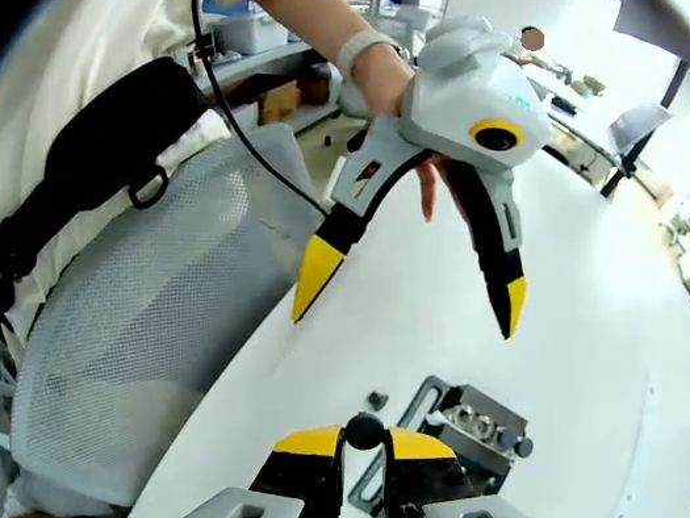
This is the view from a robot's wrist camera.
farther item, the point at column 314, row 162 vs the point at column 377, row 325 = the point at column 314, row 162
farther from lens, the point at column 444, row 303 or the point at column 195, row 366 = the point at column 444, row 303
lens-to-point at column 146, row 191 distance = 7 inches
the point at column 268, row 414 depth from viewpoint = 9 inches
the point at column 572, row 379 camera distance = 10 inches
